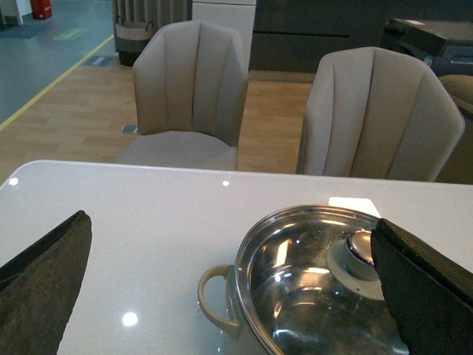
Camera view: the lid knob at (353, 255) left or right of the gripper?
Right.
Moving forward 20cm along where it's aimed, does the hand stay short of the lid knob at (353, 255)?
No.
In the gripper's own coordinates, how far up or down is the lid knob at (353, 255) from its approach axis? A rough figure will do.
Down by 16cm.
